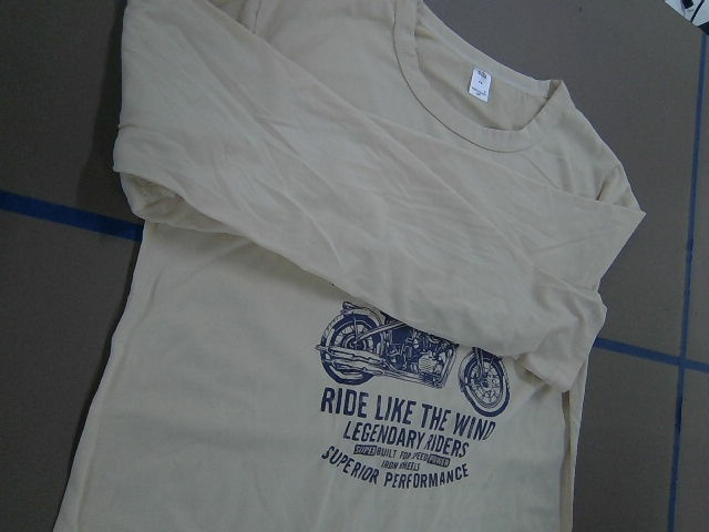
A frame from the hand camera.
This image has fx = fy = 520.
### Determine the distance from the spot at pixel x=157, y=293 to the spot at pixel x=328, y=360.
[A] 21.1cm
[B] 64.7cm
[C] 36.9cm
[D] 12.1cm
[D] 12.1cm

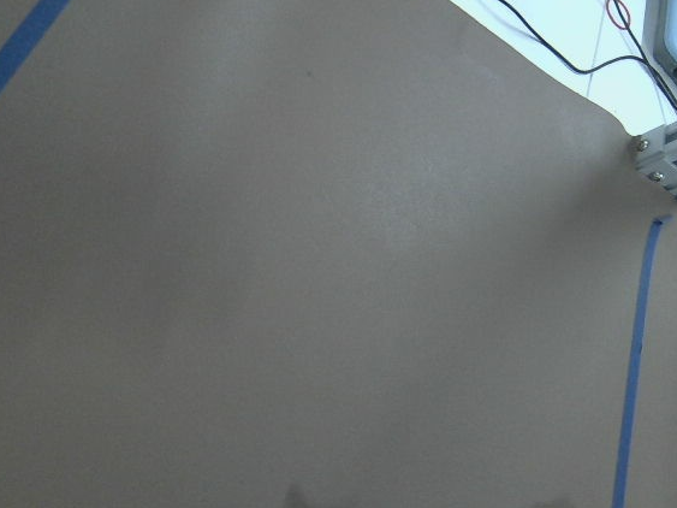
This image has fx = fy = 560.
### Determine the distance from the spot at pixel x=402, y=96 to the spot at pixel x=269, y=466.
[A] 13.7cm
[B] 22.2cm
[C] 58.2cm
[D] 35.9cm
[B] 22.2cm

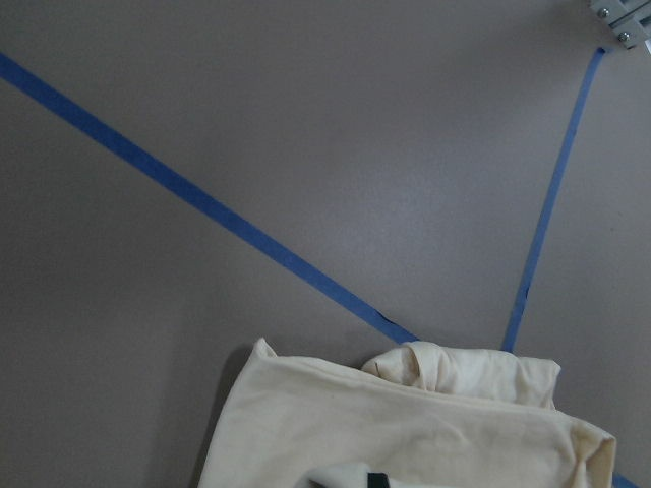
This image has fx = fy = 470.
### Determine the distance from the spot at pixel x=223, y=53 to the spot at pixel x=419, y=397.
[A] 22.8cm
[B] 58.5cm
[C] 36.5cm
[A] 22.8cm

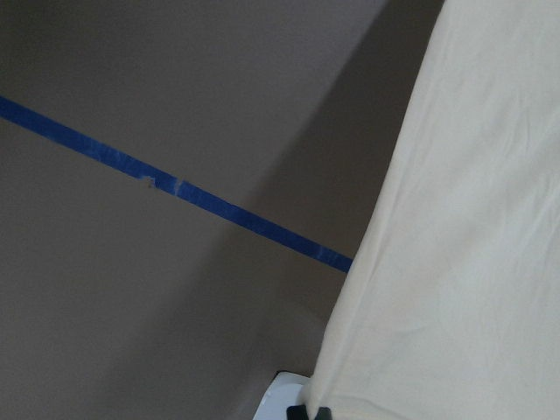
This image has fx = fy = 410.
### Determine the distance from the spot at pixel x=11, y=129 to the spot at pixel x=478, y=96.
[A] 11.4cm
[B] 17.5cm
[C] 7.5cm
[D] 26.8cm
[D] 26.8cm

